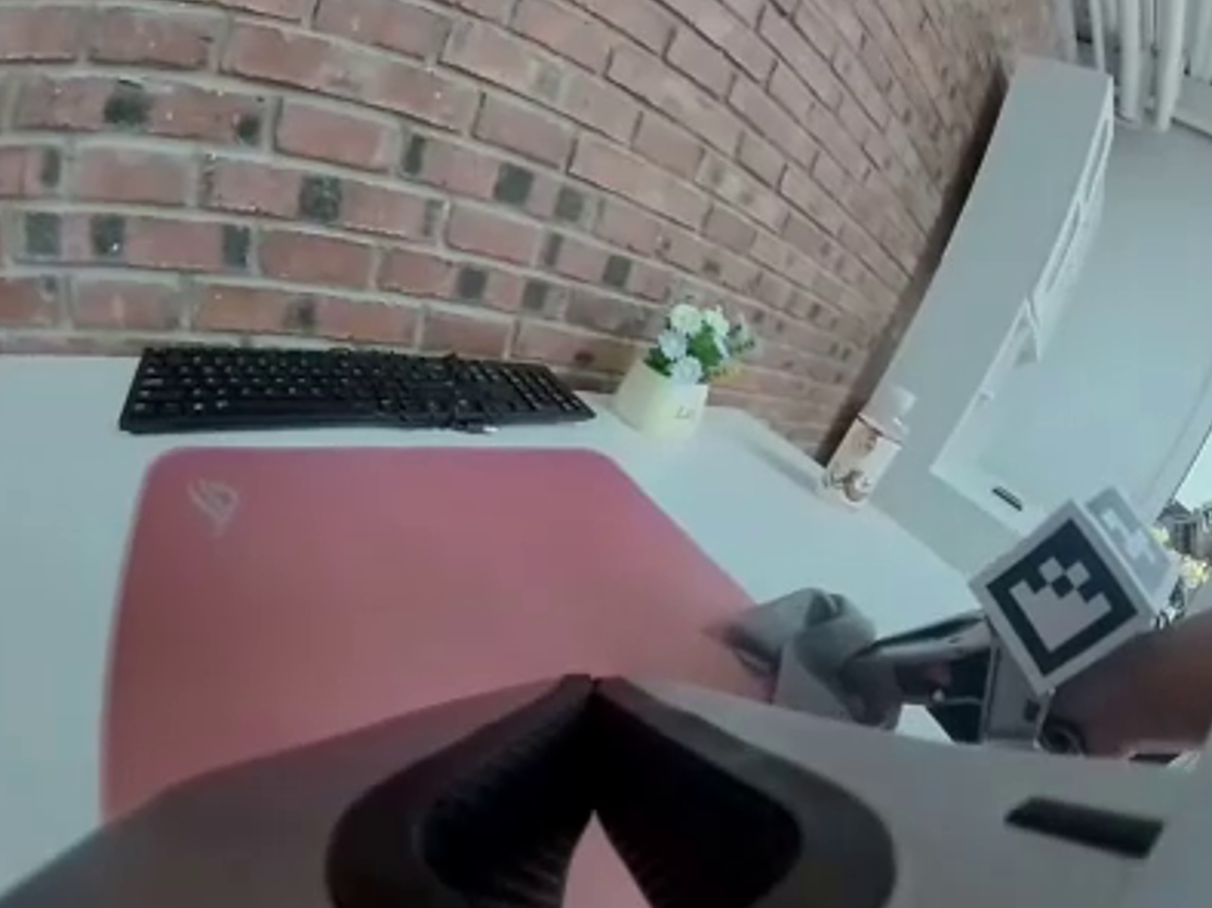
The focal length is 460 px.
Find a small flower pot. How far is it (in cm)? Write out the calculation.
Position in the image: (662, 407)
Edges: (619, 390), (701, 418)
Size in the image = √((701 − 619)² + (418 − 390)²) = 87 px
Physical size ≈ 11.4 cm
Depth = focal length × physical size ÷ size in the image = 460 × 11.4 ÷ 87 = 60.3 cm
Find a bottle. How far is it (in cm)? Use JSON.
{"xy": [875, 441], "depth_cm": 55.2}
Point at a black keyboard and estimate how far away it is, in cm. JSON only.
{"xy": [183, 386], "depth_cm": 29.2}
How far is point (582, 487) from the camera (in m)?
0.41
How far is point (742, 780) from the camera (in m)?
0.06
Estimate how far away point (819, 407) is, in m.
1.17
